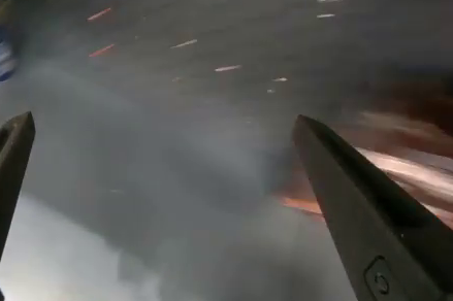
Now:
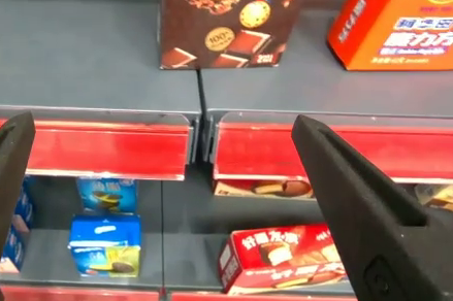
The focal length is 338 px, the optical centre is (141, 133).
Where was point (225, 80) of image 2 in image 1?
out of view
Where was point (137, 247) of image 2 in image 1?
out of view
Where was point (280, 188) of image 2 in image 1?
out of view
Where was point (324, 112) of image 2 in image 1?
out of view
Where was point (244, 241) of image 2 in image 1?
out of view
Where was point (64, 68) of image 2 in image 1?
out of view
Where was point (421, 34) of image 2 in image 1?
out of view
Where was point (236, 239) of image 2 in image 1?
out of view
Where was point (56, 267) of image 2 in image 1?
out of view
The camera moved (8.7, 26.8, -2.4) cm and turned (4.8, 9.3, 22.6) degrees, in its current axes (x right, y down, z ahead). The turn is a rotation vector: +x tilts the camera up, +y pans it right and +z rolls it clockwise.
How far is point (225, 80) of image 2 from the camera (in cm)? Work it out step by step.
Match in image 1: out of view, so can't triangulate
Depth ~ 24.7 cm
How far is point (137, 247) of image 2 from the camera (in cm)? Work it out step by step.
Match in image 1: out of view, so can't triangulate
Depth ~ 47.1 cm
